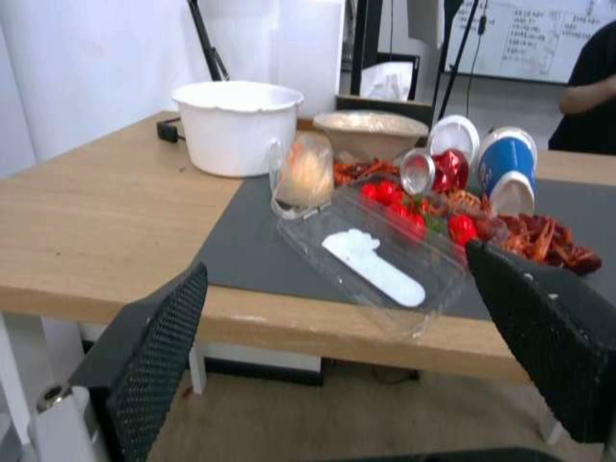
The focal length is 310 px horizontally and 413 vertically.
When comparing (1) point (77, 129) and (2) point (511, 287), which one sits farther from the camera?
(1) point (77, 129)

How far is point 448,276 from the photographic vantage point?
1.022ft

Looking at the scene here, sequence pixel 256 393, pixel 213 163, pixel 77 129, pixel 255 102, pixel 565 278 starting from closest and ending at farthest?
pixel 565 278
pixel 213 163
pixel 255 102
pixel 77 129
pixel 256 393

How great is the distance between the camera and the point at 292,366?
3.750 ft

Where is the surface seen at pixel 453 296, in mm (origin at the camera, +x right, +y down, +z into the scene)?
(131, 40, 286)

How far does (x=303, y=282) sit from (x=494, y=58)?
8.933 feet

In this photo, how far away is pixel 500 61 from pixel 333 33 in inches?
89.22

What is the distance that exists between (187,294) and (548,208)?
22.22 inches

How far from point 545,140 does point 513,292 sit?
137.02 inches

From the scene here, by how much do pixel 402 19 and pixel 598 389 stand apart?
268.4 cm

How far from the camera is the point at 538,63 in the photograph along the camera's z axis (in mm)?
2376

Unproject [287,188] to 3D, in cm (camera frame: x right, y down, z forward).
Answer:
(-3.1, -4.9, 41.7)

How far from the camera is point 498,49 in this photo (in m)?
2.353

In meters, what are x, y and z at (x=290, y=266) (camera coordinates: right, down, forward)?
(-0.021, 0.023, 0.325)

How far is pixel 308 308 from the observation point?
278 mm

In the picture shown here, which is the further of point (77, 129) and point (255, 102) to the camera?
point (77, 129)

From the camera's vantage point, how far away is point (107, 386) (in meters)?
0.065

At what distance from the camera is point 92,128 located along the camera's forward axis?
88.1 cm

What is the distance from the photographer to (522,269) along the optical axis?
0.292 feet

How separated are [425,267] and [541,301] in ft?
0.832

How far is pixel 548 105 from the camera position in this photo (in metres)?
2.718

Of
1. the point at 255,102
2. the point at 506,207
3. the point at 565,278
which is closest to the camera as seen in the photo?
the point at 565,278

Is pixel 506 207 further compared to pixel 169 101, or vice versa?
pixel 169 101
